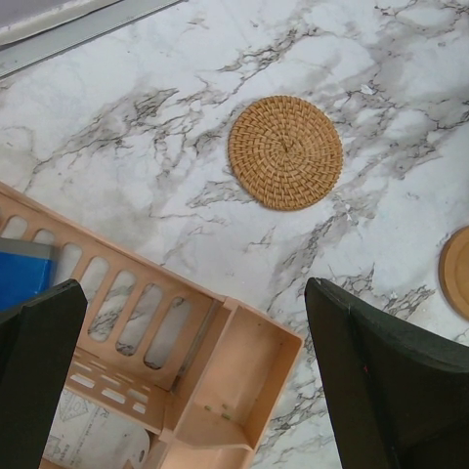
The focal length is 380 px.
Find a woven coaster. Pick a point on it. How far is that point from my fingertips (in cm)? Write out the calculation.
Where the fingertips would meet: pixel (194, 287), depth: about 14.9 cm
Woven coaster: pixel (283, 142), depth: about 32.2 cm
Ahead = object depth - fingertip depth = 32.2 - 14.9 = 17.3 cm
Right of the fingertips: about 6.7 cm
Down from the fingertips: about -10.0 cm
Straight-line distance = sqrt(ahead^2 + right^2 + down^2) = sqrt(17.3^2 + 6.7^2 + (-10.0)^2) = 21.1 cm
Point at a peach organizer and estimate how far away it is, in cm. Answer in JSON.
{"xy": [203, 405], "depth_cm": 29.4}
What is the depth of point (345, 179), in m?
0.330
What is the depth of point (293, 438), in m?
0.299
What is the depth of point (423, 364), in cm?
6.9
